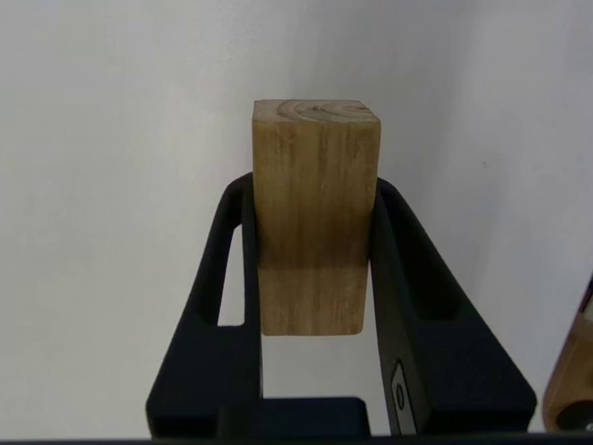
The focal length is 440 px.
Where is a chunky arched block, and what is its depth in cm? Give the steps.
Position in the image: (314, 215)
Edges: (255, 217), (371, 217)
Apparent size = 371 - 255 = 116 px
Physical size: about 2.8 cm
Distance = focal length * physical size / apparent size = 440 * 2.8 / 116 = 10.6 cm
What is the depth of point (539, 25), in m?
0.165
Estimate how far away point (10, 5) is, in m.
0.161
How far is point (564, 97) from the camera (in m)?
0.174
